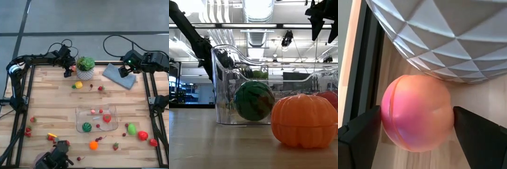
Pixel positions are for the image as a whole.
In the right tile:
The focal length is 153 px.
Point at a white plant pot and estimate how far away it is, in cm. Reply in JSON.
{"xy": [463, 37], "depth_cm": 5.3}
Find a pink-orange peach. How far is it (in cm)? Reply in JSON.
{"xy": [416, 112], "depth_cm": 9.3}
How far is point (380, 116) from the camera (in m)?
0.102
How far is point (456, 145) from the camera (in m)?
0.122
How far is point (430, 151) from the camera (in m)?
0.125
